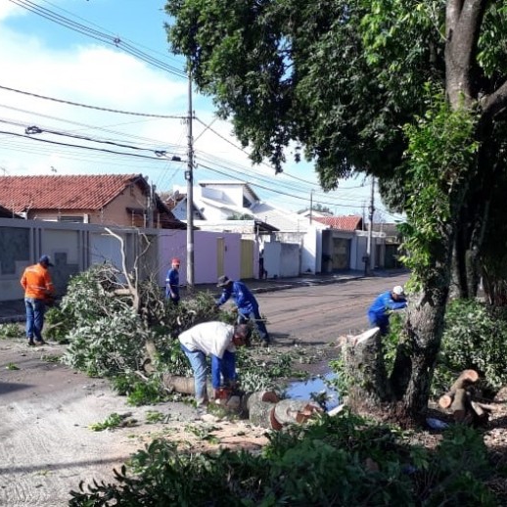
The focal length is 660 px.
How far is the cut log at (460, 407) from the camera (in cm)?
675.4
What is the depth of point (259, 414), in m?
6.820
